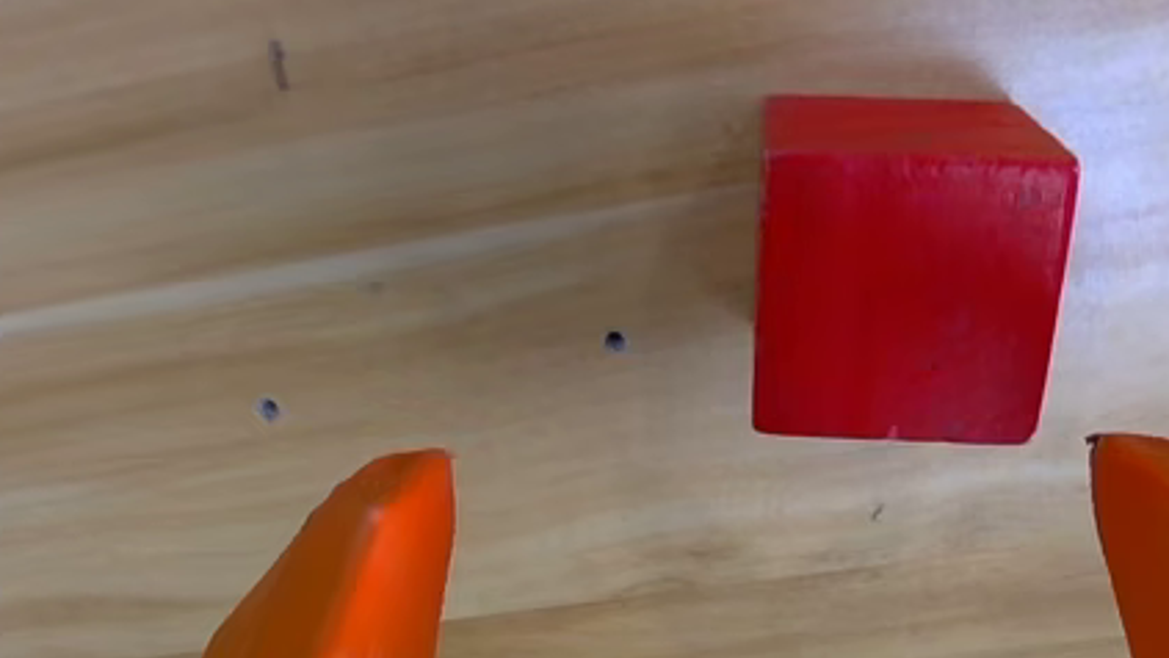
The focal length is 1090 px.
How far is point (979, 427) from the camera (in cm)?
15.1
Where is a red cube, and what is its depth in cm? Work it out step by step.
Location: (916, 219)
Opposite edges: (761, 263), (1062, 276)
Apparent size = sqrt((1062 - 761)**2 + (276 - 263)**2) = 301 px
Physical size ~ 3.9 cm
Depth = focal length * physical size / apparent size = 1090 * 3.9 / 301 = 14.1 cm
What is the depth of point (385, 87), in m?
0.175
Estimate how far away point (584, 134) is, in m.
0.176
